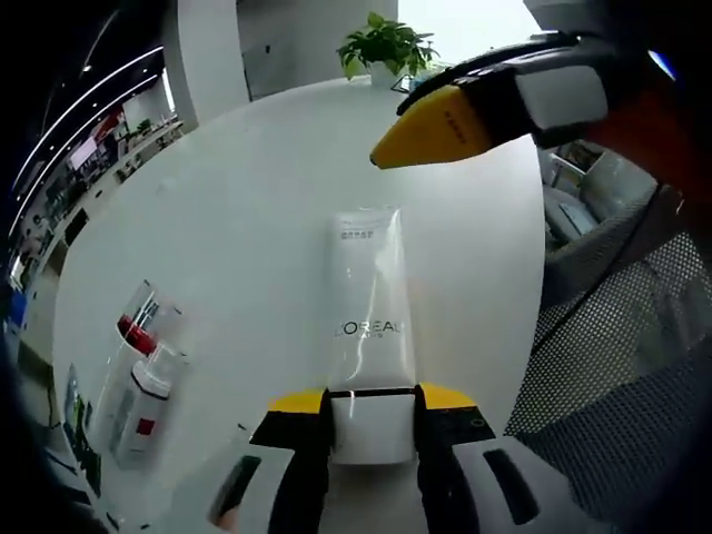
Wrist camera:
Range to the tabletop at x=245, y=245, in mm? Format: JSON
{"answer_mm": 191}
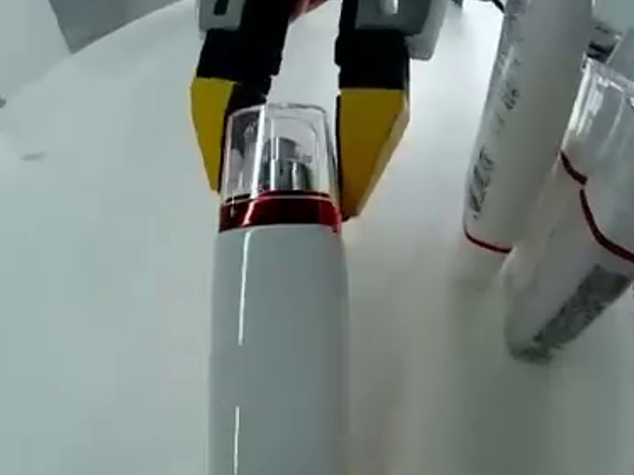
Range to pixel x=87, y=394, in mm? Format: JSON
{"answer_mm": 138}
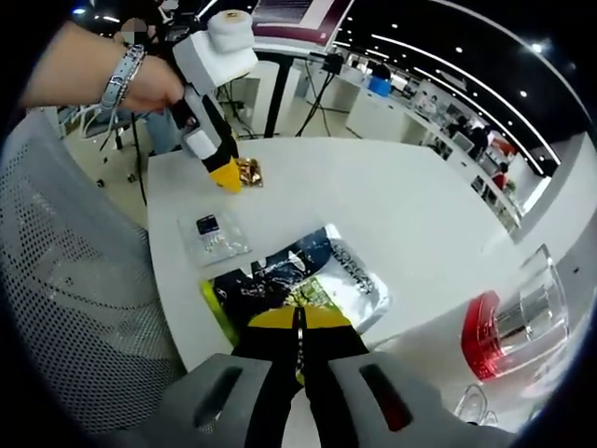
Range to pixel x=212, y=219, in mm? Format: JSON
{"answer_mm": 198}
